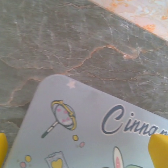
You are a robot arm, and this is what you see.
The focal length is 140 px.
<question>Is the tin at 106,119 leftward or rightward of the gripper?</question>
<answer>right</answer>
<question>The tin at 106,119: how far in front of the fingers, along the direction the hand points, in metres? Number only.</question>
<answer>0.068</answer>
